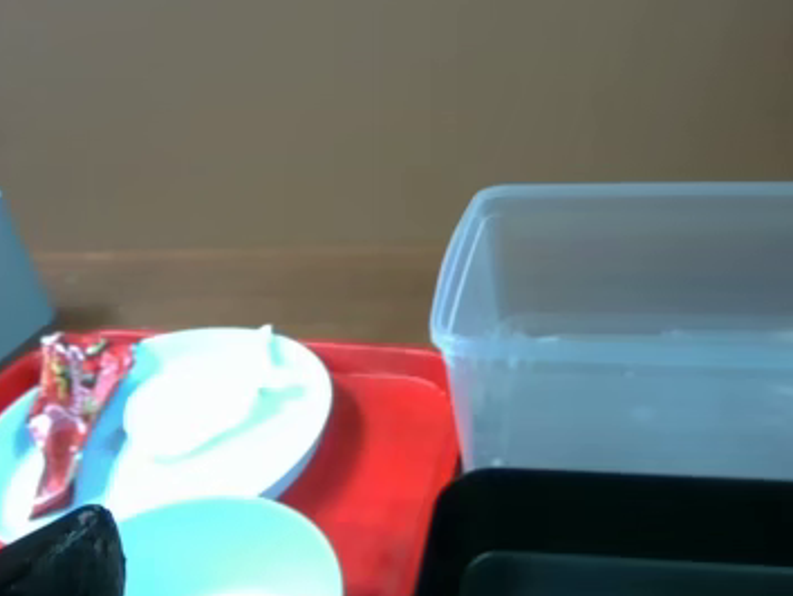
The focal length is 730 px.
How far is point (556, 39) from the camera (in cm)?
55.6
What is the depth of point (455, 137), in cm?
59.6
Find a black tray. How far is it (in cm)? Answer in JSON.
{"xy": [603, 579], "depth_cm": 30.2}
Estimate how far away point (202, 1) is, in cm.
56.2
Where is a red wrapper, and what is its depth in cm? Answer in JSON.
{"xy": [86, 361], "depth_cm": 43.4}
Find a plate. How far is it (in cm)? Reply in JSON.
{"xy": [249, 462], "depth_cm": 37.0}
